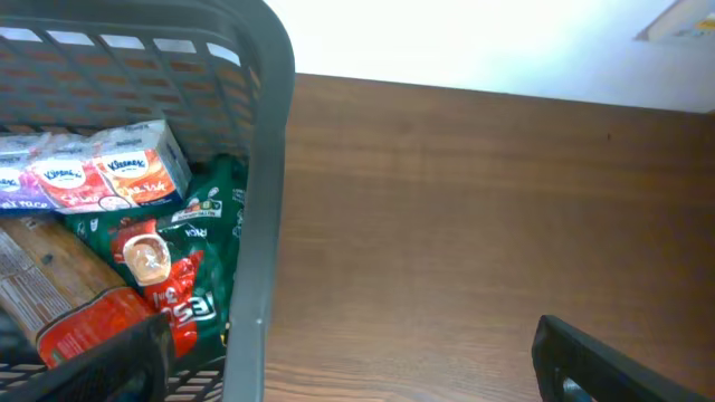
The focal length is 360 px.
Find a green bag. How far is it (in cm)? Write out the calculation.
Pixel: (168, 245)
Opposite edges: (159, 206), (218, 355)
Apparent span = √((218 - 159)² + (355 - 206)²) = 160 px
Physical span ≈ 16.2 cm
Depth = focal length · physical span / apparent span = 360 · 16.2 / 160 = 36.5 cm
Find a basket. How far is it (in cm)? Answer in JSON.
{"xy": [113, 63], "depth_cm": 28.1}
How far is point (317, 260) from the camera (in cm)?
45.7
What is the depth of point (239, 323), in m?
0.172
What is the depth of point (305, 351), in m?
0.427
